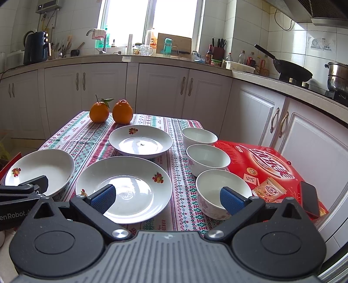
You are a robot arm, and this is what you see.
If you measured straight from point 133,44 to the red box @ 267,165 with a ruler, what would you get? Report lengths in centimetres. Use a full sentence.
As the crow flies, point 133,44 to the red box @ 267,165 is 155.3cm.
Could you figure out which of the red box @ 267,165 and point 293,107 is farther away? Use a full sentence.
Out of the red box @ 267,165 and point 293,107, the one further from the camera is point 293,107.
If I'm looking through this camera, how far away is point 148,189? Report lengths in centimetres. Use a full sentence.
The camera sees point 148,189 at a depth of 32.2cm.
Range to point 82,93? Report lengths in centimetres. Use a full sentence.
Relative to the camera, point 82,93 sits at a depth of 110.8cm.
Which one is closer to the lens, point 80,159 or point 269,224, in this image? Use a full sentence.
For point 80,159 versus point 269,224, closer to the camera is point 269,224.
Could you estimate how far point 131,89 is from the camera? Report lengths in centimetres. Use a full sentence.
The range from the camera to point 131,89 is 115.7cm.
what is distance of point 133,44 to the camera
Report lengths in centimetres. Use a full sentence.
The distance from the camera to point 133,44 is 134.1cm.
